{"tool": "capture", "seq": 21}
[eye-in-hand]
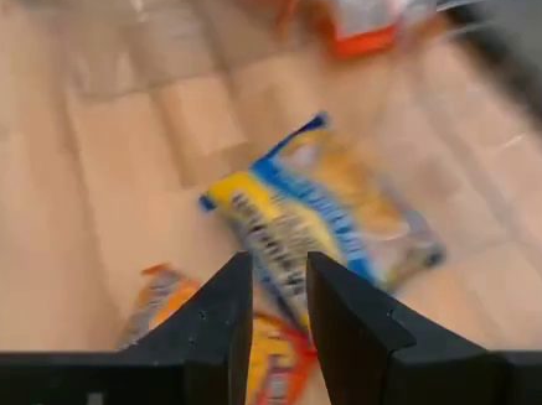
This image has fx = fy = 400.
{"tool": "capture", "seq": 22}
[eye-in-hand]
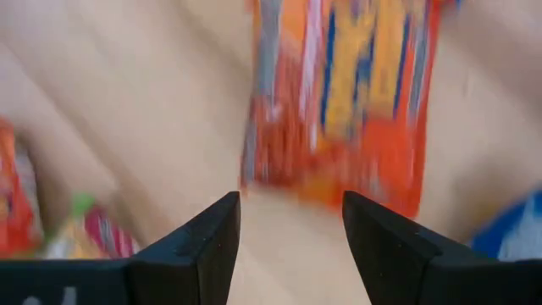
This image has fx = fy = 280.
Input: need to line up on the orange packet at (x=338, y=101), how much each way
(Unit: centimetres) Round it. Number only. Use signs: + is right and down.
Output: (+3, -3)
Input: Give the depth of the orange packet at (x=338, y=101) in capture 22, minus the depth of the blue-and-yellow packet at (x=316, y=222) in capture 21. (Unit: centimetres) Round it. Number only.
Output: -11
